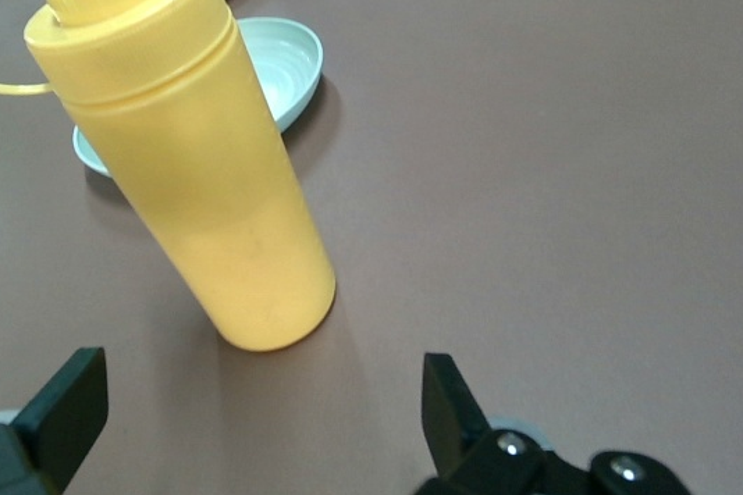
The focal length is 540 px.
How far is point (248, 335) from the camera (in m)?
0.238
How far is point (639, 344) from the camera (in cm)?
20.6
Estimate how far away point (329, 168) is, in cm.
33.6
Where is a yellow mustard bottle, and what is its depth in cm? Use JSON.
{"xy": [132, 38], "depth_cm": 14.3}
